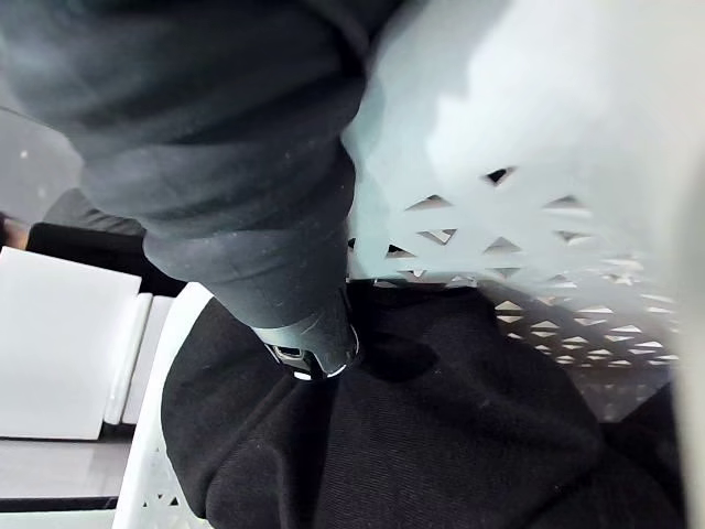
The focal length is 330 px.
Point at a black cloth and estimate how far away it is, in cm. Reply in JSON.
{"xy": [456, 427], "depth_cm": 8.8}
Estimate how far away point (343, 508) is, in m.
0.089
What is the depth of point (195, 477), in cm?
12.6
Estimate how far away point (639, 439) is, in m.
0.091
